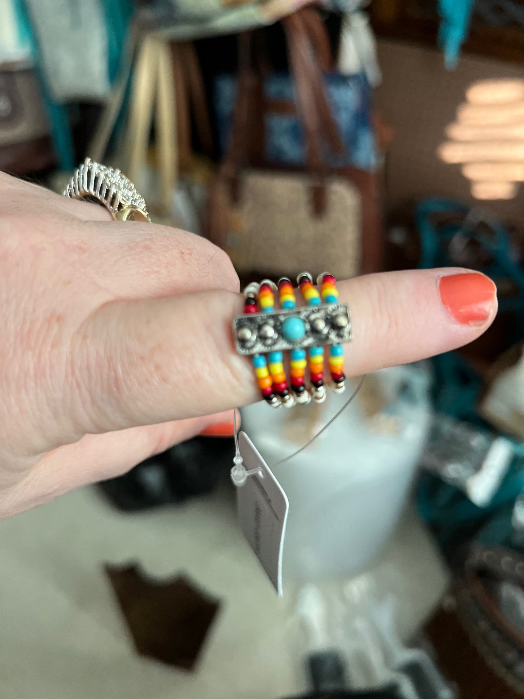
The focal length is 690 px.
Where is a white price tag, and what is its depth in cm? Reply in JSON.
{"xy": [262, 511], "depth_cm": 13.9}
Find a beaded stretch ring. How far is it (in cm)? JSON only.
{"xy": [294, 337], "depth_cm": 11.7}
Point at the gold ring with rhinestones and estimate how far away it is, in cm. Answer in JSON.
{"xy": [107, 191], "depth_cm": 14.1}
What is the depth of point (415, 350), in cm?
12.6
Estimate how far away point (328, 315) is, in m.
0.118
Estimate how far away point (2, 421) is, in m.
0.119
